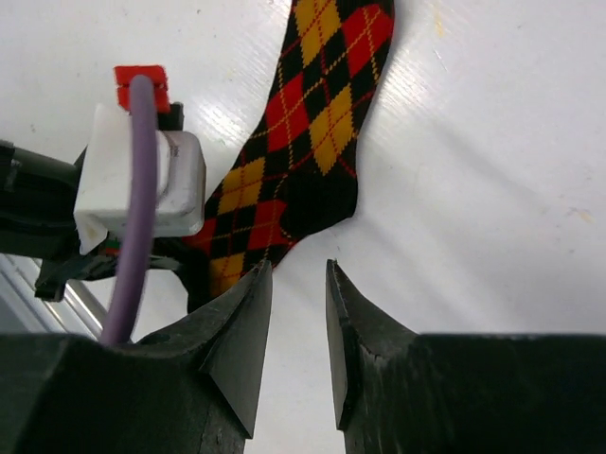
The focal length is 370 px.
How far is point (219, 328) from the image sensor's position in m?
0.083

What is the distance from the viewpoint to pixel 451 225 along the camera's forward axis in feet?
0.795

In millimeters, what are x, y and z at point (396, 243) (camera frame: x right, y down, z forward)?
(59, 13, 257)

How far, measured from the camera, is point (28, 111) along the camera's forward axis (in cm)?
37.5

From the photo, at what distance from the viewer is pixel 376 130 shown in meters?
0.252

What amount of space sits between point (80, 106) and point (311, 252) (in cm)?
26.5

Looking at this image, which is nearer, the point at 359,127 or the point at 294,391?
the point at 359,127

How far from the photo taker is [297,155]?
0.275 m

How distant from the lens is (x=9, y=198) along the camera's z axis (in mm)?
173

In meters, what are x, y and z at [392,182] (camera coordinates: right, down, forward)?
(0.055, -0.029, 0.253)

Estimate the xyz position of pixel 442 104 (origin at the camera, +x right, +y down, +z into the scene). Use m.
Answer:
(0.083, -0.076, 0.234)

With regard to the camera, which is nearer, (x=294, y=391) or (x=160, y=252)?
(x=160, y=252)

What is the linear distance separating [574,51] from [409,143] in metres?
0.101

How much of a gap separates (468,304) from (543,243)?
59mm

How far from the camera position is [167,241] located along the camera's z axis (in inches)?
10.19

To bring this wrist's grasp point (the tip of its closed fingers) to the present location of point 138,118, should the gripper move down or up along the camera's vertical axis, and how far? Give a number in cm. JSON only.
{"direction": "up", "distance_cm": 5.2}

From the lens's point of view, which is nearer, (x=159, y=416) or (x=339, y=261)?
(x=159, y=416)

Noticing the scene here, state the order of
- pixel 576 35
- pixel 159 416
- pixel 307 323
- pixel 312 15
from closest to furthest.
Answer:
pixel 159 416, pixel 576 35, pixel 312 15, pixel 307 323

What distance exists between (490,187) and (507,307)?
3.06 inches

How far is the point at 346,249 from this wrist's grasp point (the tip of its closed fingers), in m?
0.126

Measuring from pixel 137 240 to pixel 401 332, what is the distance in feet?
0.240

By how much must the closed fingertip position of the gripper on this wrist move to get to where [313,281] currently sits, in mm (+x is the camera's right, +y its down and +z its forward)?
(8, 24, 135)

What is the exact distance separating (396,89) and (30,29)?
36.2 cm

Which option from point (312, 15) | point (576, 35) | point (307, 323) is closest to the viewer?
point (576, 35)

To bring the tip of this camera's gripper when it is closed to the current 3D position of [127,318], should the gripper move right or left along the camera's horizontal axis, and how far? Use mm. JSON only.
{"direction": "left", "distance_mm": 42}

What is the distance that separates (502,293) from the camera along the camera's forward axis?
0.776 ft

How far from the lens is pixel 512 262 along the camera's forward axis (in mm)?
232
